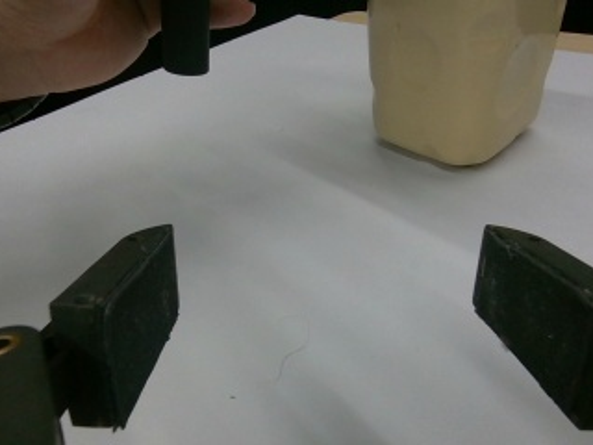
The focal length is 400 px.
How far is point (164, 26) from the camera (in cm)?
19.8
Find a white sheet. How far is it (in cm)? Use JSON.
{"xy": [288, 214], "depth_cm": 23.3}
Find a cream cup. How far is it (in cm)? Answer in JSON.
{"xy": [458, 75], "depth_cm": 19.5}
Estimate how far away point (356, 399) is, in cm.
14.5
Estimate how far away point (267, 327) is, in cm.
17.6
